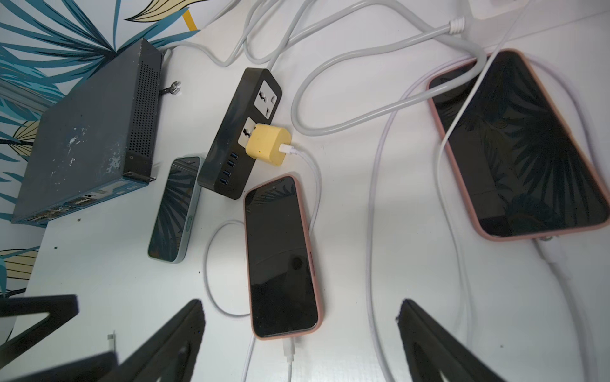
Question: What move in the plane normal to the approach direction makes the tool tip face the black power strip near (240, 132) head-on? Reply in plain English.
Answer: Shift it 0.07 meters to the left and 0.03 meters up.

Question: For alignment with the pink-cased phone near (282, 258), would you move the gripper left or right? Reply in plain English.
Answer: From what I can see, left.

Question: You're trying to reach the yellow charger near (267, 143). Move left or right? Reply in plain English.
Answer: Looks like left.

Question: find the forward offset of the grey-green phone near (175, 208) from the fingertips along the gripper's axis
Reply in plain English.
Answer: 0.21 meters forward.

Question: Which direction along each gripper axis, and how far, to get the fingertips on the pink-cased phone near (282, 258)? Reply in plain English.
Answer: The TCP reaches the pink-cased phone near (282, 258) after a tool-frame translation of 0.02 meters to the left, 0.07 meters down and 0.11 meters forward.

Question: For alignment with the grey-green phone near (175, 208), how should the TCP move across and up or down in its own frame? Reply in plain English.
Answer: To center the grey-green phone near (175, 208) on the tool axis, the gripper moves 0.19 meters to the left and 0.08 meters down.

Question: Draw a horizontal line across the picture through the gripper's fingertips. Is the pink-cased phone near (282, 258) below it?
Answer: No.

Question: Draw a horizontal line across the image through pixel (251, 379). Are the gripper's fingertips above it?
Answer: Yes.

